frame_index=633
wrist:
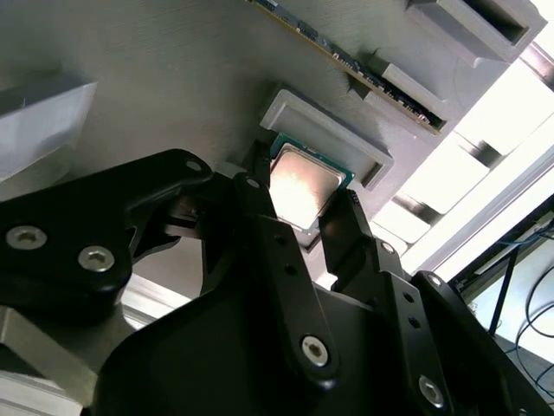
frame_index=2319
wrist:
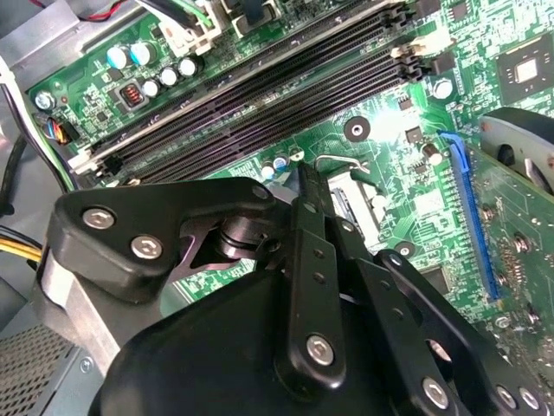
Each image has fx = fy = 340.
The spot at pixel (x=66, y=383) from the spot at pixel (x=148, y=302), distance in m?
0.084 m

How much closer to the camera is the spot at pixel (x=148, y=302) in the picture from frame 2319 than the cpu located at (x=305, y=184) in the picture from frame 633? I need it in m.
0.073 m

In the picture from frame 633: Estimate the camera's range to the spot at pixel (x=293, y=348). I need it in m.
0.062 m

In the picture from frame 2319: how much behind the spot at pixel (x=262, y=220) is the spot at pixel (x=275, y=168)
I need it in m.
0.044 m

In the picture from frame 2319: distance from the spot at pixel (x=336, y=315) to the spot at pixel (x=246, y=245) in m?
0.047 m

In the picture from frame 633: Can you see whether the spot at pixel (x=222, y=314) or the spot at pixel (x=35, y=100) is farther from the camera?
the spot at pixel (x=35, y=100)

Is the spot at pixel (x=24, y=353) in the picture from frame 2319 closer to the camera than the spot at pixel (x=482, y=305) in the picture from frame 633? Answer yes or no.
yes

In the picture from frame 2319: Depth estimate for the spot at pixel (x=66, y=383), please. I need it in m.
0.125 m

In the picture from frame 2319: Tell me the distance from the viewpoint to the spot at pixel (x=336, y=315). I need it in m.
0.075 m

